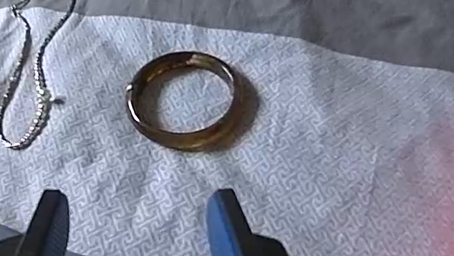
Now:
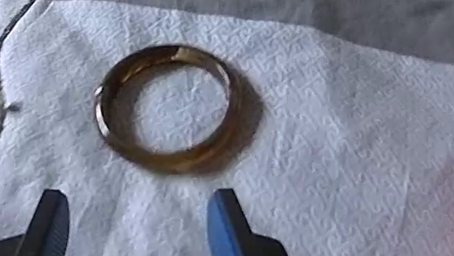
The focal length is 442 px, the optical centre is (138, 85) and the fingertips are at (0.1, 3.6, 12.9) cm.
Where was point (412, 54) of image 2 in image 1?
[381, 59]
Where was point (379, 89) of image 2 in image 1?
[354, 86]
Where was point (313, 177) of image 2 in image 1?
[299, 152]
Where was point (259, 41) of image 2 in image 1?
[257, 49]
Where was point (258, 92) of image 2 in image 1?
[256, 88]
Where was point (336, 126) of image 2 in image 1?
[318, 114]
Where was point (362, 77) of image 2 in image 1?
[339, 77]
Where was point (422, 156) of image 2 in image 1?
[388, 137]
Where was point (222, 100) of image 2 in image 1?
[227, 95]
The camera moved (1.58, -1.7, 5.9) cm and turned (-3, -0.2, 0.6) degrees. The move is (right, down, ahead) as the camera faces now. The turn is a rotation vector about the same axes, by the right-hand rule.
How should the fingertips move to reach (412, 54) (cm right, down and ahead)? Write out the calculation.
Match in image 1: (381, 59)
Lens distortion: too large to triangulate
Depth ~ 21.5 cm
Right of the camera ~ 15.5 cm
Down from the camera ~ -1.8 cm
From the fingertips = (right, down, depth) - fingertips = (15.5, -1.8, 21.5) - (0.1, 3.6, 12.9) = (15.4, -5.4, 8.6) cm
Between the fingers? no
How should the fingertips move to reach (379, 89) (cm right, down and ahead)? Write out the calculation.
Match in image 1: (354, 86)
Lens distortion: noticeable, but triangulation still works here
Corrected for the turn = (354, 86) rotated by (3, 0.2, -0.6) degrees = (356, 61)
Parallax in y = 61 - 89 = -28 px
Pixels from centre = 61 - 85 = -24 px
Depth = (focal length * move down - pixels from centre * move ahead) / parallax = (442 * (-1.7) - (-24) * 5.9) / (-28) = (-751.4 - (-141.6)) / (-28) = -609.8 / (-28) = 21.8 cm
Right of the camera ~ 13.3 cm
Down from the camera ~ 0.2 cm
From the fingertips = (right, down, depth) - fingertips = (13.3, 0.2, 21.8) - (0.1, 3.6, 12.9) = (13.2, -3.4, 8.9) cm
Between the fingers? no
